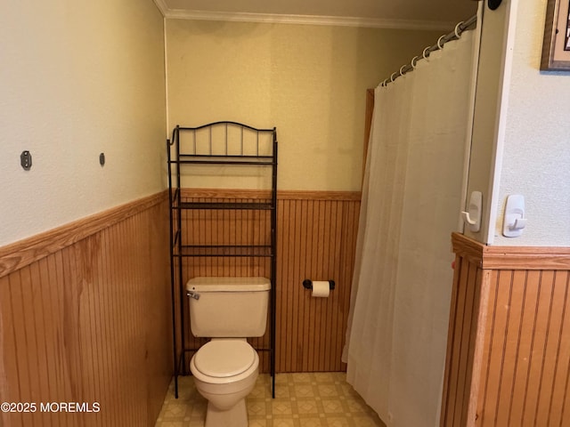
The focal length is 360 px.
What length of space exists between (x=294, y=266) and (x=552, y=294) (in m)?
1.48

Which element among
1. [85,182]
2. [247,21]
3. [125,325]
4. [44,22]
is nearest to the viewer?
[44,22]

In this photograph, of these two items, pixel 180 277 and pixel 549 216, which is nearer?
pixel 549 216

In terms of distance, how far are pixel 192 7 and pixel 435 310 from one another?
6.53 ft

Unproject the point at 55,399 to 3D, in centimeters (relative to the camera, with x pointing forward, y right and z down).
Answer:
(97, -61, 50)

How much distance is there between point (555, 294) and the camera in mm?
1057

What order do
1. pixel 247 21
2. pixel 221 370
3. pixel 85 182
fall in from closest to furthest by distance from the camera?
pixel 85 182 → pixel 221 370 → pixel 247 21

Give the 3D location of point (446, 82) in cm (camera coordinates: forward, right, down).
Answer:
(128, 57, -47)

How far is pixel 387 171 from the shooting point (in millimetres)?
1832

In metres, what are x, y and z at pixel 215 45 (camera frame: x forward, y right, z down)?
(2.13, -0.41, -0.99)

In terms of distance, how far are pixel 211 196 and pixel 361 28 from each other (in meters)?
1.36

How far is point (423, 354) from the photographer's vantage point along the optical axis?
4.72 feet

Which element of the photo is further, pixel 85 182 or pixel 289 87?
pixel 289 87

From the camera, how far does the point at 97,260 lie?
1222mm

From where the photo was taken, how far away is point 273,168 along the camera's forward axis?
2.13 m

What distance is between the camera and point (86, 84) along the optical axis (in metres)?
1.14

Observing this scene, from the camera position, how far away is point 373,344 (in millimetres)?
1930

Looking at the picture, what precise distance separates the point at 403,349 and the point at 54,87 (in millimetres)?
1599

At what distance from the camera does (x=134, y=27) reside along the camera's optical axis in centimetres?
158

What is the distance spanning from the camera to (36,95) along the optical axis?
34.5 inches

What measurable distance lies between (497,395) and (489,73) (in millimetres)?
963

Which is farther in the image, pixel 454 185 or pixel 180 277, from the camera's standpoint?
pixel 180 277

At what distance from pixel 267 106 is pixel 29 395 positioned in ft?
5.92
